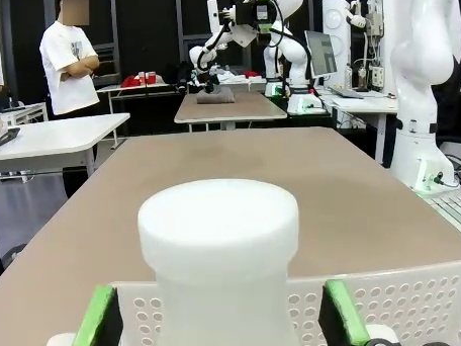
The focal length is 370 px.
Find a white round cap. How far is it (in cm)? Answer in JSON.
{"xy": [217, 230], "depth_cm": 10.5}
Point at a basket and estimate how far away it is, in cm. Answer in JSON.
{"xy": [456, 305], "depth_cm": 24.3}
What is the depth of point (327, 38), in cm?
292.7
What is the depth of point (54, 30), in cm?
200.9
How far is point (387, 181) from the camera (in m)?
0.607
